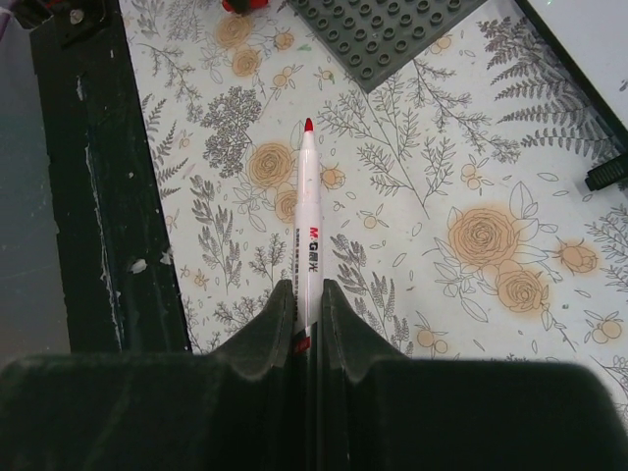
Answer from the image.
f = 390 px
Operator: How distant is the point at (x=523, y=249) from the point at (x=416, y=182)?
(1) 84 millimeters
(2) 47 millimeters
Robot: (1)
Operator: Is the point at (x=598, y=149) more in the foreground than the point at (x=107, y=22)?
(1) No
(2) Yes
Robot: (2)
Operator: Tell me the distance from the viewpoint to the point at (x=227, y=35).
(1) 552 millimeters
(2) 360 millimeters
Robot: (2)
